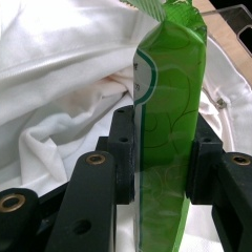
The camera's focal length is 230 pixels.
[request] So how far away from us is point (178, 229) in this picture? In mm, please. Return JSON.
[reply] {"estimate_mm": 97}
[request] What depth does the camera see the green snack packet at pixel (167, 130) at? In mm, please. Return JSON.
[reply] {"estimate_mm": 83}
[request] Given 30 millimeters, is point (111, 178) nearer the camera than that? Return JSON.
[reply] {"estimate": false}
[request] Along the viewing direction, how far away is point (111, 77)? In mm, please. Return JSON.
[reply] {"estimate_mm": 225}
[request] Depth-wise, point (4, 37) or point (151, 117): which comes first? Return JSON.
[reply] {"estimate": "point (151, 117)"}
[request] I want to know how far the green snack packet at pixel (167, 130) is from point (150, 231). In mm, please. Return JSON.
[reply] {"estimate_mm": 48}
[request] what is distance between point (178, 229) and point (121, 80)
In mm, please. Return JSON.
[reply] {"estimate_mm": 164}
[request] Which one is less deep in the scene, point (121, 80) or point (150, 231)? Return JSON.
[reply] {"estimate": "point (150, 231)"}
